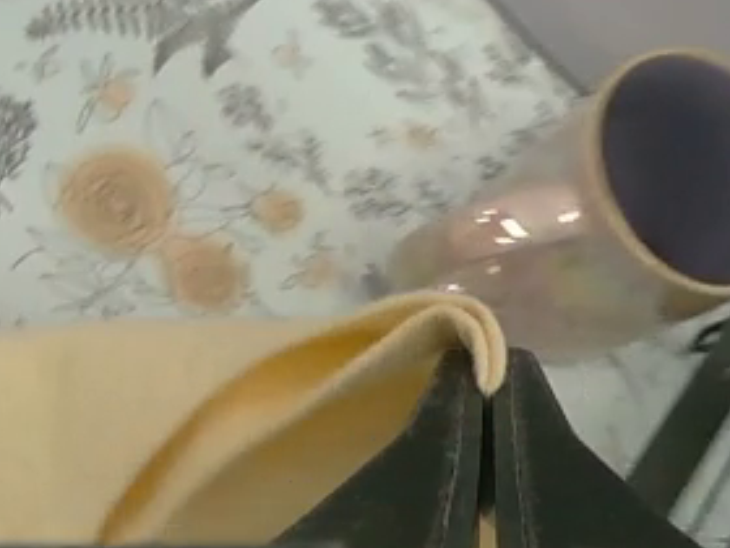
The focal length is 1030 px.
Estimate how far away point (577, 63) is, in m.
0.48
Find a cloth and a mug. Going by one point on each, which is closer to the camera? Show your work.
Cloth: at (58, 439), depth ≈ 30.5 cm
Mug: at (660, 204), depth ≈ 38.3 cm
Comparison: 30.5 < 38.3
Closer to the camera: cloth
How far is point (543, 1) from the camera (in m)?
0.47
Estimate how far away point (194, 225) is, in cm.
37.6
